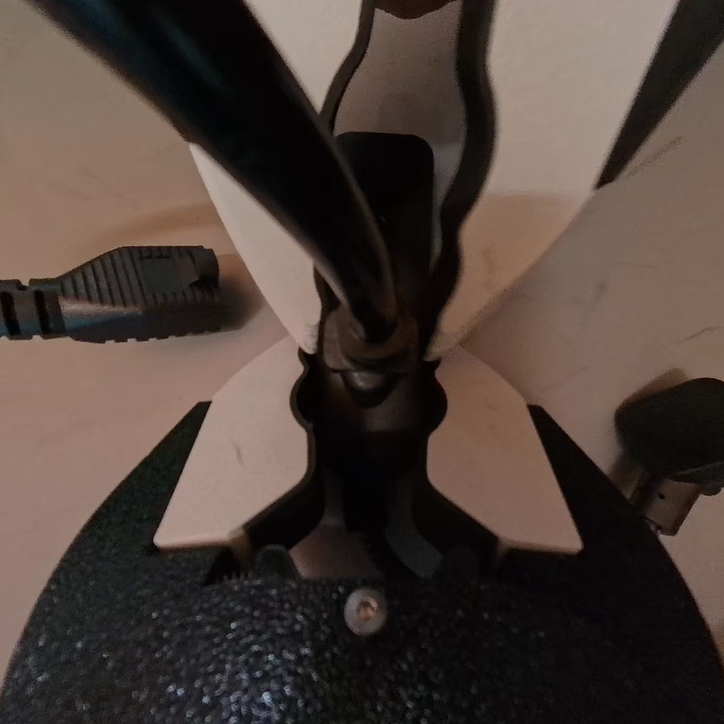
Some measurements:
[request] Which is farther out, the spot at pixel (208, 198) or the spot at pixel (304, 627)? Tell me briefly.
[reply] Farther: the spot at pixel (208, 198)
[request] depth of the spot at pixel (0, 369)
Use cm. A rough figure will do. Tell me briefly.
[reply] 15 centimetres, roughly.
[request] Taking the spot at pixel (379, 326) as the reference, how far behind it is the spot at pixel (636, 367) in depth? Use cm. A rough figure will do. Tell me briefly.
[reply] 7 centimetres.
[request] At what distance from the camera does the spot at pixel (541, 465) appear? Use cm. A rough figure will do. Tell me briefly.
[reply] Approximately 7 centimetres.
